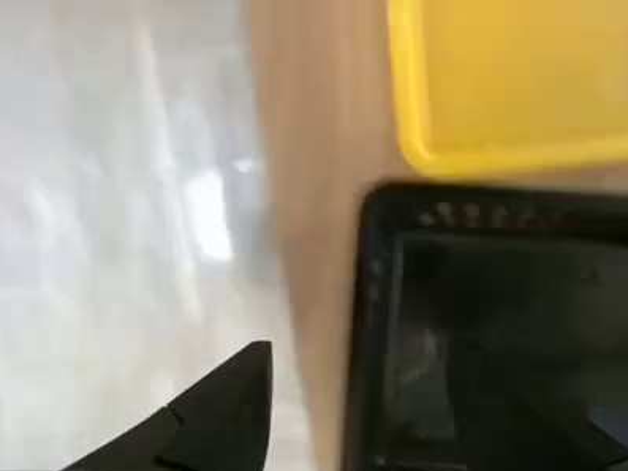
* **sideways and up-down gripper shift to the yellow basket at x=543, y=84:** 7.7 cm to the right, 5.9 cm up.
* **the yellow basket forward offset from the fingertips along the approach axis:** 12.6 cm.
